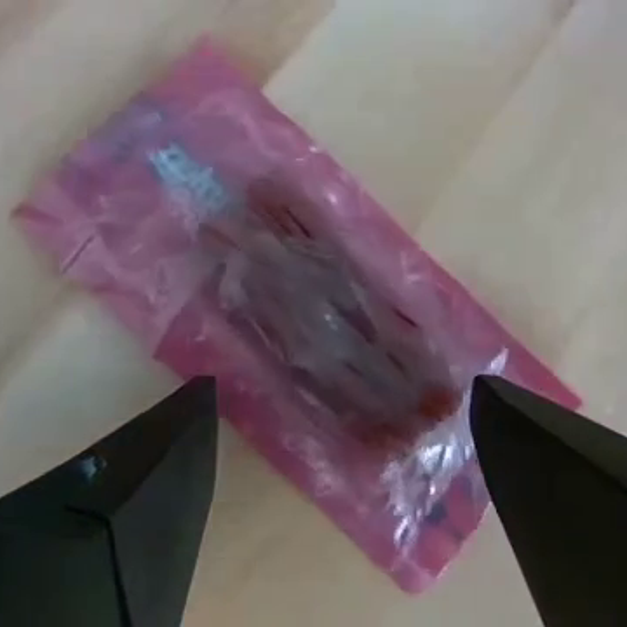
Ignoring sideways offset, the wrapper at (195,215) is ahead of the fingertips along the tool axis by 2 cm.
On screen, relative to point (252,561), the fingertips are higher.
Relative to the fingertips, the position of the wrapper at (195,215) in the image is higher.
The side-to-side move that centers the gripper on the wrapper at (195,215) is 3 cm left.
